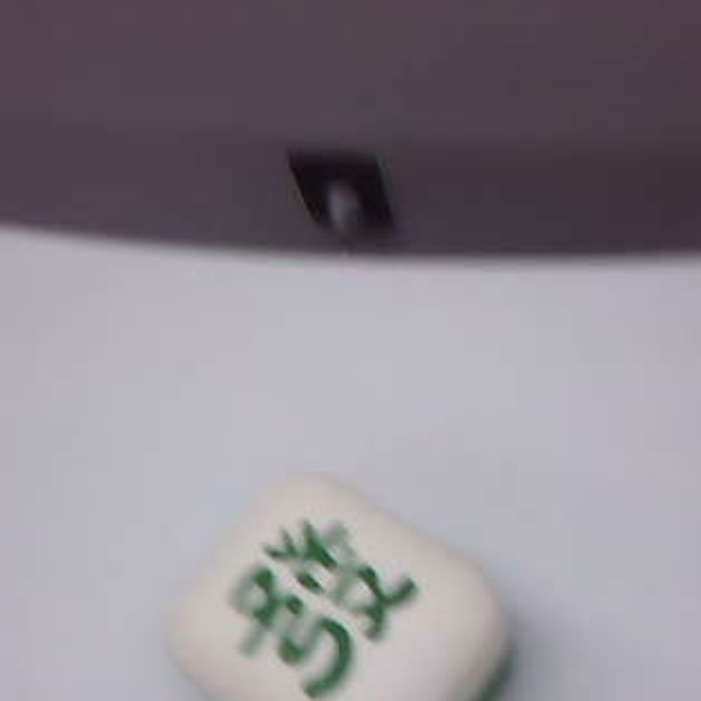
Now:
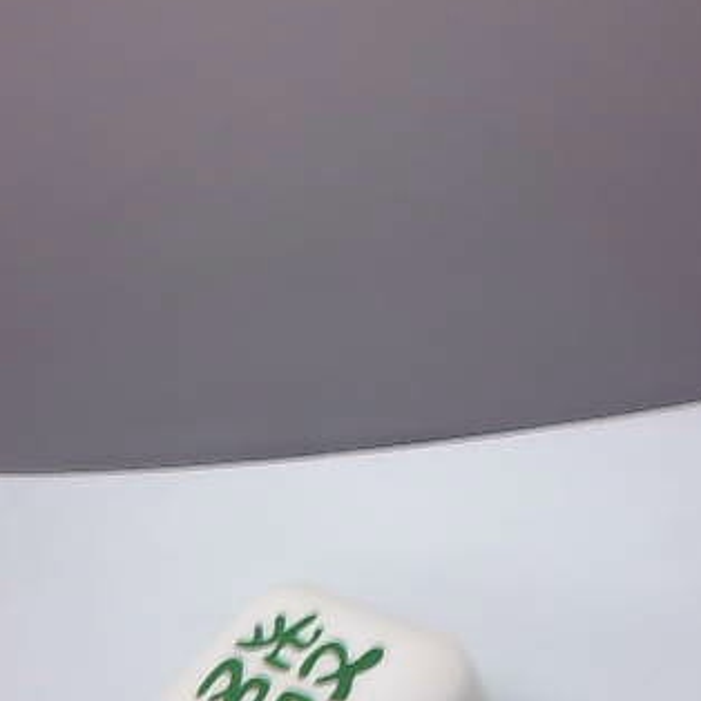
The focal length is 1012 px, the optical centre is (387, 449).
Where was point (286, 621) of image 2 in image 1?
[315, 533]
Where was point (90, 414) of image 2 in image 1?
[46, 87]
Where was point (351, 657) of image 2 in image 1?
[384, 589]
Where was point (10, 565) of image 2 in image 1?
[1, 352]
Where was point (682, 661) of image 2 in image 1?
[687, 575]
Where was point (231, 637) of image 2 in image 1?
[258, 536]
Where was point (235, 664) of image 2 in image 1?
[267, 575]
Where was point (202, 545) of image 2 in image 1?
[206, 362]
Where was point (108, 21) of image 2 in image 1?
out of view
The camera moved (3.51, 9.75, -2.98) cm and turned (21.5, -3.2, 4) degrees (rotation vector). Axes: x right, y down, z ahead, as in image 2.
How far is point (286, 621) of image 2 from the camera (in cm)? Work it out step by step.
Match in image 1: (315, 533)
Lens distortion: small
Corrected for the turn = (315, 533) rotated by (-21.5, 3.2, -4) degrees = (389, 951)
Parallax in y = 951 - 621 = 330 px
Pixels from centre = 951 - 449 = 502 px
Depth = (focal length * move down - pixels from centre * move ahead) / parallax = (1012 * 9.75 - 502 * (-2.98)) / 330 = (9867 - (-1495.96)) / 330 = 11362.96 / 330 = 34.4 cm
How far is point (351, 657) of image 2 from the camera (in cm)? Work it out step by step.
Match in image 1: (384, 589)
Lens distortion: small
Corrected for the turn = (384, 589) rotated by (-21.5, 3.2, -4) degrees = (470, 1017)
Parallax in y = 1017 - 657 = 360 px
Pixels from centre = 1017 - 449 = 568 px
Depth = (focal length * move down - pixels from centre * move ahead) / parallax = (1012 * 9.75 - 568 * (-2.98)) / 360 = (9867 - (-1692.64)) / 360 = 11559.64 / 360 = 32.1 cm
